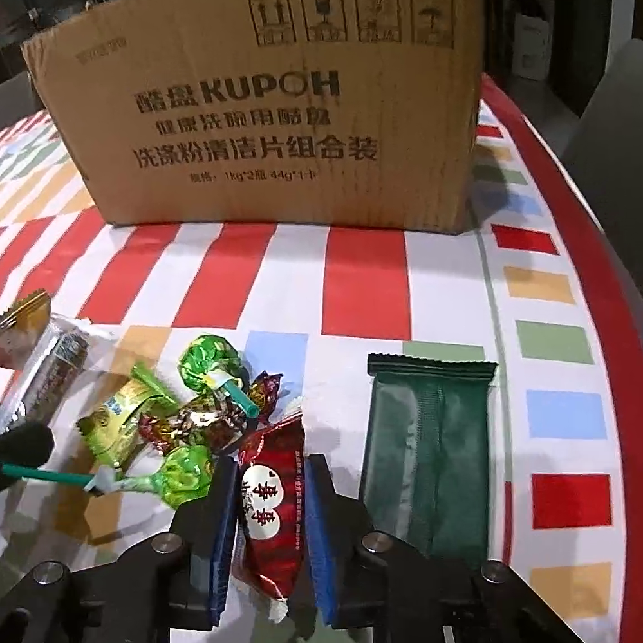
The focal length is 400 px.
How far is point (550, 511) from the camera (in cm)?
11.4
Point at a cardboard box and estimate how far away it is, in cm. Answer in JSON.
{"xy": [297, 87], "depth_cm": 14.3}
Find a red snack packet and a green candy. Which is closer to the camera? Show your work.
Red snack packet: pixel (272, 452), depth ≈ 11.2 cm
Green candy: pixel (208, 354), depth ≈ 15.3 cm
Depths: 11.2 < 15.3
Closer to the camera: red snack packet
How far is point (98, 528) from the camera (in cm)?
14.3
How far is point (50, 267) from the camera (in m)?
0.250
